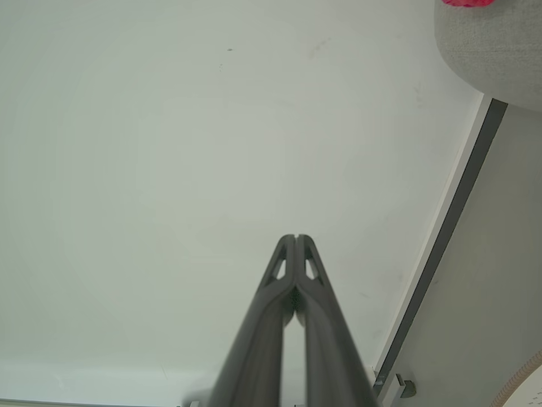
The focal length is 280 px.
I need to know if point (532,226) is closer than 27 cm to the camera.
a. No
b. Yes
a.
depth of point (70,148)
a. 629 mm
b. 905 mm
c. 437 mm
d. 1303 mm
a.
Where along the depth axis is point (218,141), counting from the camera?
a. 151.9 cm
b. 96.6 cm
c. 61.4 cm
c.
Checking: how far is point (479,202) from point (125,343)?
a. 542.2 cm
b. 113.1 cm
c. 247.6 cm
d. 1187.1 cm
b.
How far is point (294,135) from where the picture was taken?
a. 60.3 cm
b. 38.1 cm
a.
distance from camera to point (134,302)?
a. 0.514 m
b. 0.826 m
b.
